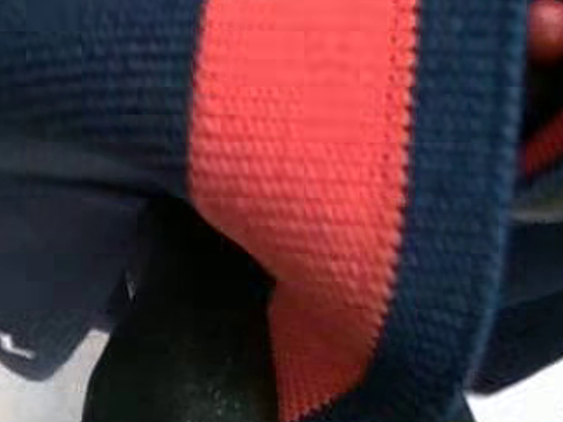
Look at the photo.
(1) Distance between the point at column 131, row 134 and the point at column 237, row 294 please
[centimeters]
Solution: Close to 1.9 cm.
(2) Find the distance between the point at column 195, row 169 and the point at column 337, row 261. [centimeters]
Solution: It's about 1.3 cm.
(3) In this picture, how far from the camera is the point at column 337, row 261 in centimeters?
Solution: 5.5 cm or so.
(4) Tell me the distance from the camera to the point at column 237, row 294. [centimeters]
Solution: 6.6 cm, roughly.
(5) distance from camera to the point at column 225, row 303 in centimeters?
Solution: It's 6.5 cm away.
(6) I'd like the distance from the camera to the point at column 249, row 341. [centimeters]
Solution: I'd estimate 6.2 cm.
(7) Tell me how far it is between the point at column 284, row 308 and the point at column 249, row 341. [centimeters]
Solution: About 0.5 cm, straight-line.
